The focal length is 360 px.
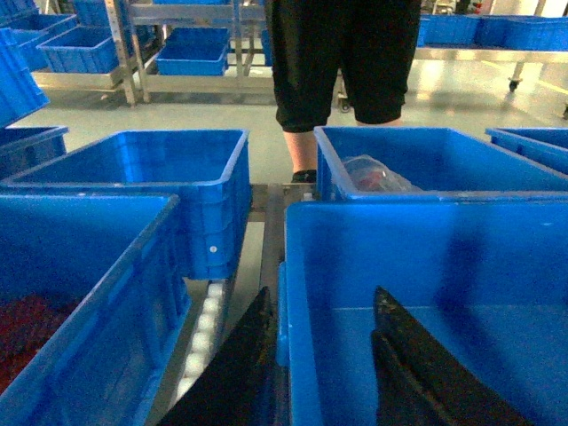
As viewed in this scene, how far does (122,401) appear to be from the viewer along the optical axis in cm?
32.0

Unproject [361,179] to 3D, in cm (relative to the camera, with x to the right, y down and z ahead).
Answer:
(13.8, -8.1, 71.0)

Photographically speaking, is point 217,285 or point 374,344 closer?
point 374,344

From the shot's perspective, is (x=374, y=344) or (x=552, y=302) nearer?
(x=374, y=344)

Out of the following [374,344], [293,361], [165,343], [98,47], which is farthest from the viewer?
[98,47]

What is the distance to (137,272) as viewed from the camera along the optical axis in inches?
13.48

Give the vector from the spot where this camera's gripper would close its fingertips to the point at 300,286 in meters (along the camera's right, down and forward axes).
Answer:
(-0.002, 0.029, 0.184)

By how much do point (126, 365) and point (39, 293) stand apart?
289 mm

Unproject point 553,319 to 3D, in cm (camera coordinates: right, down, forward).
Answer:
(35.2, 13.2, 48.0)

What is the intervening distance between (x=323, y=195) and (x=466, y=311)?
0.375 meters

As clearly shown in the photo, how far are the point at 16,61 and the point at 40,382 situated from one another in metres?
0.842

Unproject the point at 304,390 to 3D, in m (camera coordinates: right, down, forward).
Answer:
(0.007, 0.094, 0.197)

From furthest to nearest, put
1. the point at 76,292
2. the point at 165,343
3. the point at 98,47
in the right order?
the point at 98,47 > the point at 76,292 > the point at 165,343

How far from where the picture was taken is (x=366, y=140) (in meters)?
0.887

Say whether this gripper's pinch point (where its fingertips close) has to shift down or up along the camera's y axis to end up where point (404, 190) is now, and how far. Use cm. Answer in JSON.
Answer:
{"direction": "up", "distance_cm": 7.9}

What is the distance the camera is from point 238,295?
58.5cm

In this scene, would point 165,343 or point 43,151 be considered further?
point 43,151

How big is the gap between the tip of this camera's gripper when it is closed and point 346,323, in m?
0.397

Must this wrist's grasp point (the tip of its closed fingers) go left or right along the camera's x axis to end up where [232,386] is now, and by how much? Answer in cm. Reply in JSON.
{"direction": "left", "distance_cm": 2.0}

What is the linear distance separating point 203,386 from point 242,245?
0.642m

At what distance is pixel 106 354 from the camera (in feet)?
0.943

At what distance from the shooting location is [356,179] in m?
0.710

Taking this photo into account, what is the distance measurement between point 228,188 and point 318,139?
1.057 ft

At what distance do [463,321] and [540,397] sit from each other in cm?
11.3

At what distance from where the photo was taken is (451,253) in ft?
1.522

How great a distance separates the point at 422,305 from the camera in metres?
0.498

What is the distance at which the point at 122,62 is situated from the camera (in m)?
2.146
